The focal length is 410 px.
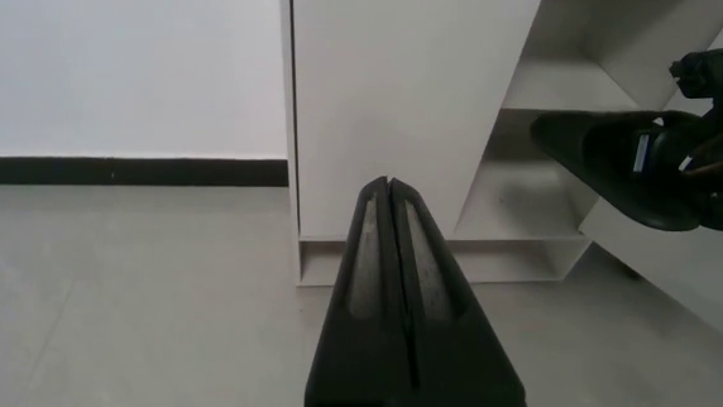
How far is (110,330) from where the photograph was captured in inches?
26.59

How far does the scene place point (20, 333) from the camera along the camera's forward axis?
0.657m

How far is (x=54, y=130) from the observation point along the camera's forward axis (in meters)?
0.765

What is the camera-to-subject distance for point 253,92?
2.485 feet

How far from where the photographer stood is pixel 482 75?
0.496 m

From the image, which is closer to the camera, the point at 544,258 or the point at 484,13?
the point at 484,13

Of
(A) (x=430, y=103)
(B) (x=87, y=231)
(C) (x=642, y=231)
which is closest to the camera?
(A) (x=430, y=103)

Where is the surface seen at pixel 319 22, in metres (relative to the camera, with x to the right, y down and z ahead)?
(-0.044, -0.188, 0.425)

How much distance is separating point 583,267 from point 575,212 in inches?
6.56

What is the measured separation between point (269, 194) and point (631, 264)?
68.1 centimetres

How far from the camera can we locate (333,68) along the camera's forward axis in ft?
1.520

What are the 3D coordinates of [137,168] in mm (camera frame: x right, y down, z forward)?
(-456, -71, 820)

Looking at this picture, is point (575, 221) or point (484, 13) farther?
point (575, 221)

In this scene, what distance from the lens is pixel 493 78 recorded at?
0.503 meters

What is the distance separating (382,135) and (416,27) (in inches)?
5.57

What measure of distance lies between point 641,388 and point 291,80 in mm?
798

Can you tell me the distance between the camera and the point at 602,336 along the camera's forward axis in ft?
2.582

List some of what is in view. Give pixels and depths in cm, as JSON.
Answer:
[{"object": "black slippers", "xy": [636, 167], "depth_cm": 42.4}]
